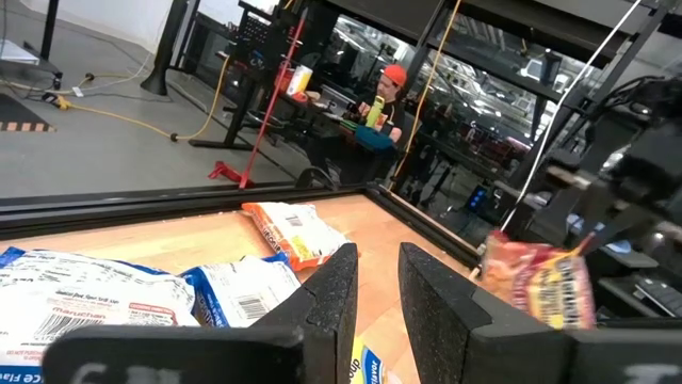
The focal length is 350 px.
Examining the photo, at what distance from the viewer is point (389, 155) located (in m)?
2.401

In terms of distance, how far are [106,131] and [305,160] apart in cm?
181.1

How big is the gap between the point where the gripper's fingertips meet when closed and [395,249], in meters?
0.525

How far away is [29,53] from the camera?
2138 millimetres

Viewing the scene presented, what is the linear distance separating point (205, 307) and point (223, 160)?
2.477 meters

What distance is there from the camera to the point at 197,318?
0.273m

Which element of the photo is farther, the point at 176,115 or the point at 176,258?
the point at 176,115

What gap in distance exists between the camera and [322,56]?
3557 millimetres

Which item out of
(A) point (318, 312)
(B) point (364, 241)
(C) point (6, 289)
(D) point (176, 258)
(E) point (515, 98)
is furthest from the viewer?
(E) point (515, 98)

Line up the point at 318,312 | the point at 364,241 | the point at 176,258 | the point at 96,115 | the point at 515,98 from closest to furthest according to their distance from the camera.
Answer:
the point at 318,312, the point at 176,258, the point at 364,241, the point at 96,115, the point at 515,98

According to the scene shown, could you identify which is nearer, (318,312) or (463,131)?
(318,312)

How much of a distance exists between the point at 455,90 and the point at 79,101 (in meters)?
3.065

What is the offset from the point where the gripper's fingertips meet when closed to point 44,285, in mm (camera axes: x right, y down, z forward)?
(-195, 36, 101)

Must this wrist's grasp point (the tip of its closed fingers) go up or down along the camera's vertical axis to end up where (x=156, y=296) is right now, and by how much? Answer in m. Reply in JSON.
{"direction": "down", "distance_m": 0.051}

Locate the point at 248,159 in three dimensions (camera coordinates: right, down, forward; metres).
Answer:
(-0.787, -0.296, 2.850)

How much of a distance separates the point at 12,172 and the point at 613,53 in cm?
404.3

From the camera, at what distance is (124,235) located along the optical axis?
1.087ft

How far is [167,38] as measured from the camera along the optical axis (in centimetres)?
297.9

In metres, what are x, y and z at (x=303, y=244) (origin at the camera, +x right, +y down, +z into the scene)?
(-0.051, 0.062, 0.433)

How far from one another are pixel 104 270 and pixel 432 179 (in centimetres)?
338.4

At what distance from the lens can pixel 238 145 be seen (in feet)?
9.712

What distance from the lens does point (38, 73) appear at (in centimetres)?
212.4

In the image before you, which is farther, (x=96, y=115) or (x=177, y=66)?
(x=177, y=66)

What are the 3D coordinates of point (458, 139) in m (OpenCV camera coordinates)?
(1.118, -0.548, 3.363)

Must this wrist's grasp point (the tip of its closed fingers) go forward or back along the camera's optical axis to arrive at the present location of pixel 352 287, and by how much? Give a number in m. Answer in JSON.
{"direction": "back", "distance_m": 0.033}

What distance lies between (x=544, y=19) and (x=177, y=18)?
3130mm

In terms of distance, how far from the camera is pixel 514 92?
126.11 inches
